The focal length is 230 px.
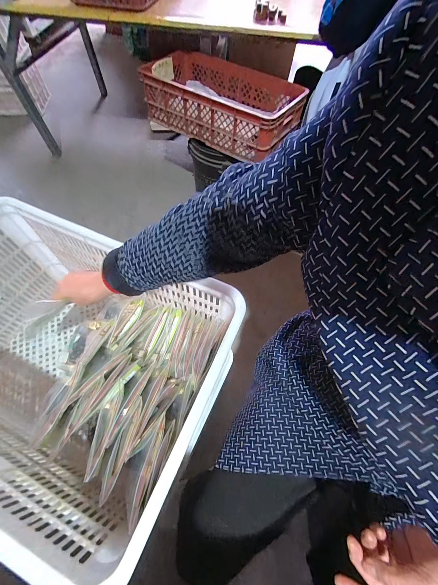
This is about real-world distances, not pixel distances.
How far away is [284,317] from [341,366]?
0.777m

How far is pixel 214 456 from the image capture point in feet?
2.561

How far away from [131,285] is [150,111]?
1.059 m

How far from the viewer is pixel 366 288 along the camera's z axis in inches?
6.53

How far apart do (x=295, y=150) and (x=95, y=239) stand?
0.418 meters

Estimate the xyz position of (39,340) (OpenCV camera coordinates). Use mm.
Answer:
(-506, 136, 661)

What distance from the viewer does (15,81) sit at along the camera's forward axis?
126.0 centimetres

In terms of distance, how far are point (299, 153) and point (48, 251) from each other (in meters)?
0.701

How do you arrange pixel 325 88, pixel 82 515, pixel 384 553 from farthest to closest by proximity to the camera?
1. pixel 325 88
2. pixel 82 515
3. pixel 384 553

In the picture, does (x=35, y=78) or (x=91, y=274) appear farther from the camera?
(x=35, y=78)

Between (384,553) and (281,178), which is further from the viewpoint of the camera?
(384,553)

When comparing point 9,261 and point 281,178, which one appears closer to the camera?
point 281,178

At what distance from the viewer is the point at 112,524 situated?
374 millimetres

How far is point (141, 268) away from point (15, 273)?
0.465 meters

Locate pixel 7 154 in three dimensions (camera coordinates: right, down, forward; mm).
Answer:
(-1363, -885, 1510)

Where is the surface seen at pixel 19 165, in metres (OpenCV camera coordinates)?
(-1.272, -0.807, 1.493)

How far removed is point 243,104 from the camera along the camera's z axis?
3.515 feet

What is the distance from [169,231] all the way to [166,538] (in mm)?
1204

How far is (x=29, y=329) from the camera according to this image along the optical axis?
2.212ft

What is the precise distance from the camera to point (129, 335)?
550 millimetres

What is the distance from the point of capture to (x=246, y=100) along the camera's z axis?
1049 millimetres

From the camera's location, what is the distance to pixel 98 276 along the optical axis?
43.5 centimetres

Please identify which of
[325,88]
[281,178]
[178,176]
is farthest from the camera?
[178,176]
